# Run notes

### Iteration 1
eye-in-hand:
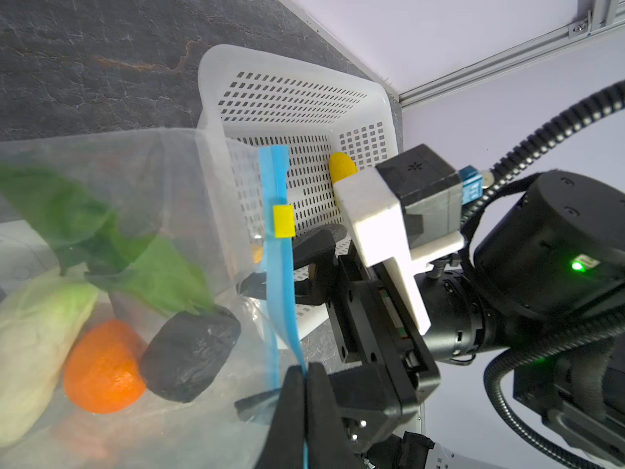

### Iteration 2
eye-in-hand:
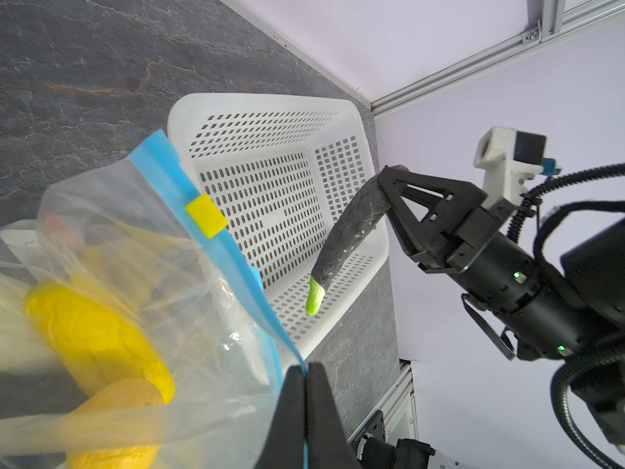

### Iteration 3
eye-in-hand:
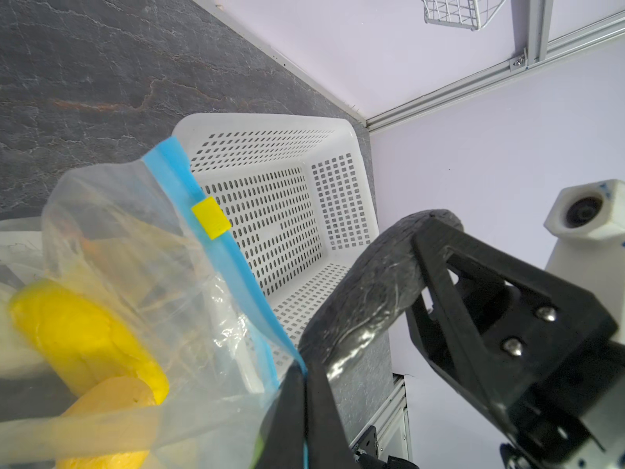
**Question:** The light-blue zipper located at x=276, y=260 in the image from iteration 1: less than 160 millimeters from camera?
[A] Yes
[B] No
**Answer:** [A] Yes

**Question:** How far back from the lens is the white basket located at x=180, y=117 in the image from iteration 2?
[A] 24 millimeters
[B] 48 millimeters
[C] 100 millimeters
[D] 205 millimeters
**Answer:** [D] 205 millimeters

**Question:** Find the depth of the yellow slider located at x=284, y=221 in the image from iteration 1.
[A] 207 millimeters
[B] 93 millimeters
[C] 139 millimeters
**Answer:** [B] 93 millimeters

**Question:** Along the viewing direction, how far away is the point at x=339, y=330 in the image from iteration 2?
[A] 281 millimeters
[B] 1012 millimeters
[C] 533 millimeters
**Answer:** [C] 533 millimeters

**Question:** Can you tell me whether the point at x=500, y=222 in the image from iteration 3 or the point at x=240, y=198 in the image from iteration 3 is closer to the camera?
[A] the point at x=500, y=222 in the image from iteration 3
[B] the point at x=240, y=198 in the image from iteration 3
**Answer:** [B] the point at x=240, y=198 in the image from iteration 3

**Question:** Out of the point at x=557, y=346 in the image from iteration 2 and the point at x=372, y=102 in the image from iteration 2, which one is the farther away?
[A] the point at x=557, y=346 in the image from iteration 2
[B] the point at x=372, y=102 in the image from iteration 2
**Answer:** [B] the point at x=372, y=102 in the image from iteration 2

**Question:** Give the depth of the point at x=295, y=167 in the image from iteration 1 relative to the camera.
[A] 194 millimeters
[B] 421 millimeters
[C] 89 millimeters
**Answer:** [B] 421 millimeters

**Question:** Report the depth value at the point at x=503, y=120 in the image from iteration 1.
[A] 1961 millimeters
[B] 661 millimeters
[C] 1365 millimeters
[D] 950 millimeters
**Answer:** [B] 661 millimeters

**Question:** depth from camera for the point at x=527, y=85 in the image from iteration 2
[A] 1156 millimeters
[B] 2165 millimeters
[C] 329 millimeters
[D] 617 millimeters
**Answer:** [D] 617 millimeters

